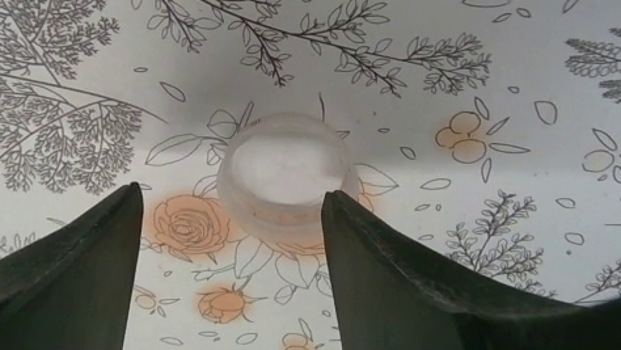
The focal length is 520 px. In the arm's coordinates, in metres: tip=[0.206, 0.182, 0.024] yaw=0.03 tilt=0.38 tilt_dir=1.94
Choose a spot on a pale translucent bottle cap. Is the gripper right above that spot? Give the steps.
Pale translucent bottle cap: pixel (284, 160)
Spot straight below the gripper: (238, 168)
Gap right in the image ≈ 0.014 m
Gap up in the image ≈ 0.005 m
Image right, in the arm's axes = (cos(yaw), sin(yaw)) = (cos(0.03), sin(0.03)) = (1.000, 0.030)
Image up, in the arm's axes = (-sin(yaw), cos(yaw)) = (-0.030, 1.000)
Move = gap right × image right + gap up × image up = 0.014 × (1.000, 0.030) + 0.005 × (-0.030, 1.000) = (0.014, 0.005) m
Target = tip + move = (0.206, 0.182) + (0.014, 0.005) = (0.220, 0.187) m
Length of the move = √(0.014² + 0.005²) = 0.015 m
Lined up (within 0.02 m)? 0.015 < 0.02, so yes
